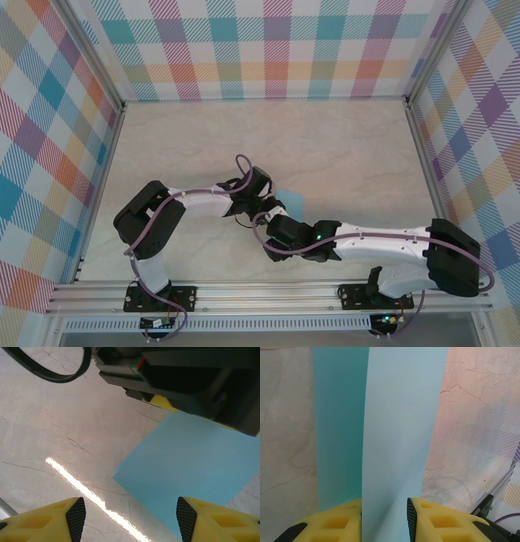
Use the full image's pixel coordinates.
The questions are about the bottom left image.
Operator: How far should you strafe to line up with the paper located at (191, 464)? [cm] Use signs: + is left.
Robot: -5.7
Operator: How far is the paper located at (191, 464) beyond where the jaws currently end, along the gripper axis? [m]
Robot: 0.059
